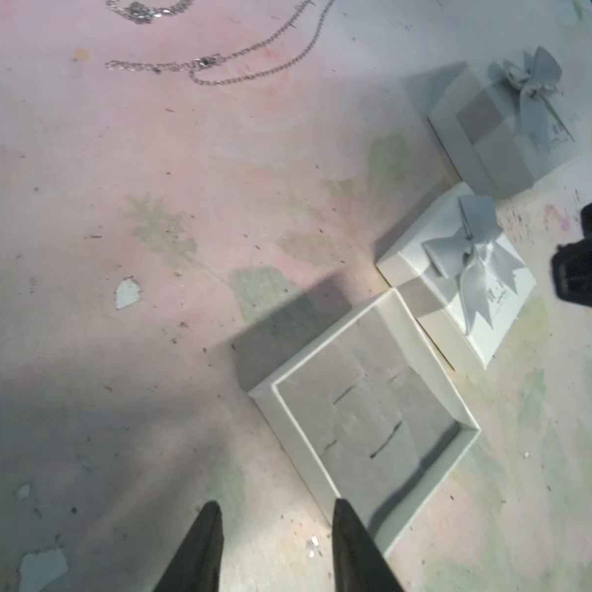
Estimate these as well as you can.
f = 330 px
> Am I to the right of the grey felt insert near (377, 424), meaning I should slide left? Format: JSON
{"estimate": false}
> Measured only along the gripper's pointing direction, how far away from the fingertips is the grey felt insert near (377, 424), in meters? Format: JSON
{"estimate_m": 0.053}
